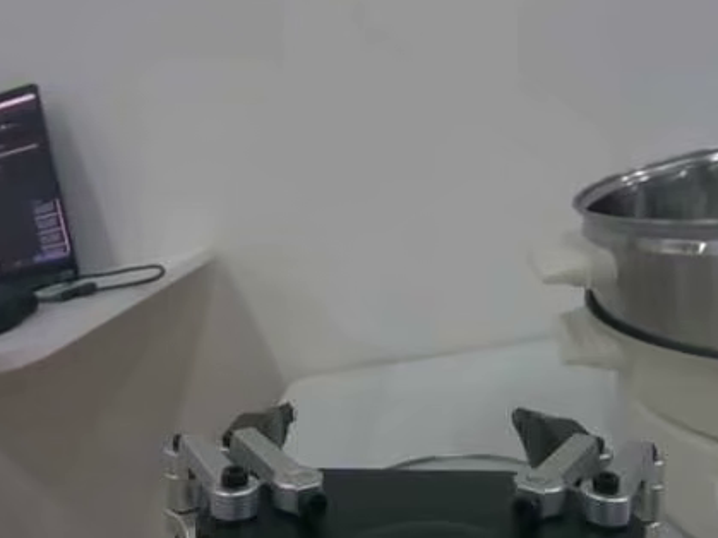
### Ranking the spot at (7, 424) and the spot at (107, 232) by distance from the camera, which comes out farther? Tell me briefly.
I think the spot at (7, 424).

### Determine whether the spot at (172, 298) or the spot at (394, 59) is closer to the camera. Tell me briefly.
The spot at (394, 59).

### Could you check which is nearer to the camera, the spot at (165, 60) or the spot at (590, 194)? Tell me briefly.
The closer one is the spot at (590, 194).

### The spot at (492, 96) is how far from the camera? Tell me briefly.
Around 66.0 cm.

